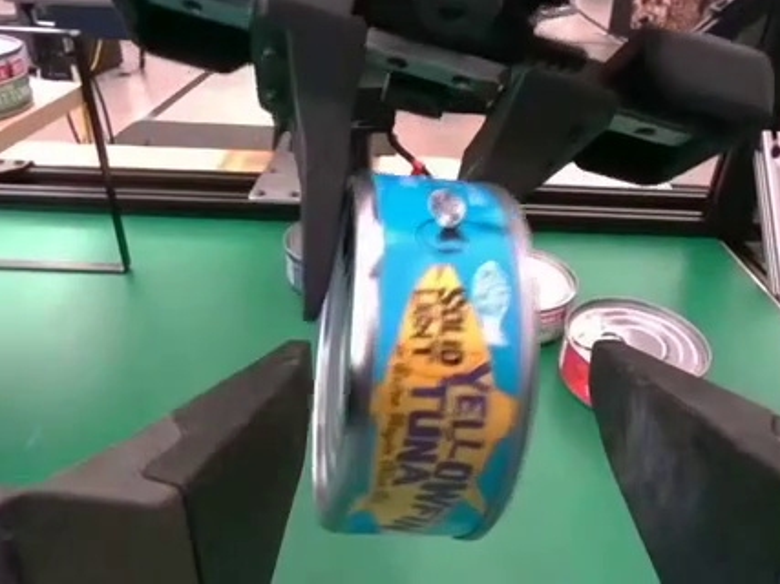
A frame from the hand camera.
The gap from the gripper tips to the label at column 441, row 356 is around 0.6cm.
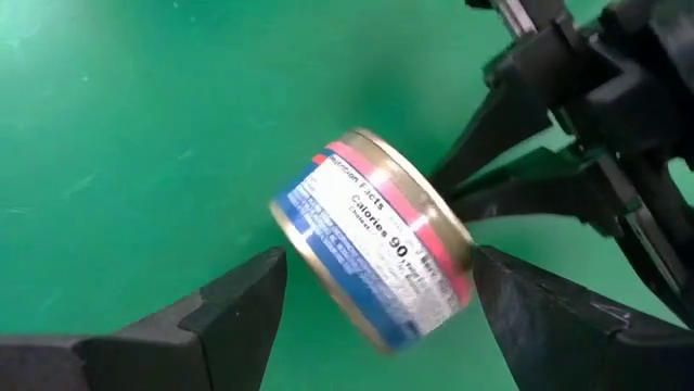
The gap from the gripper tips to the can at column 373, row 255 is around 0.8cm.
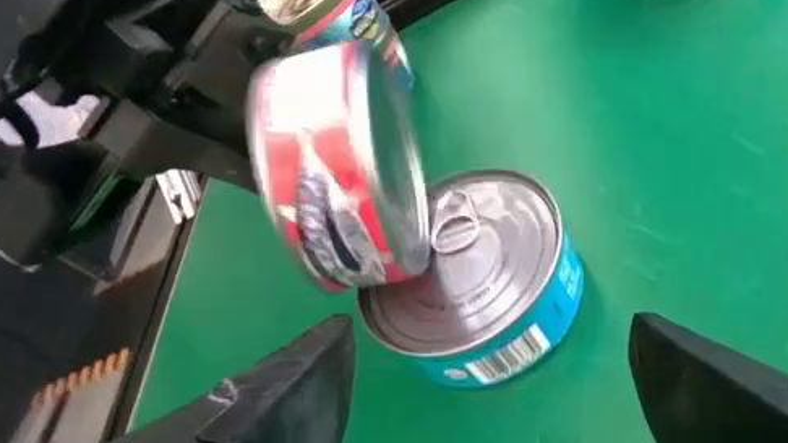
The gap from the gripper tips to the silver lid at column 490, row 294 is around 7.2cm.
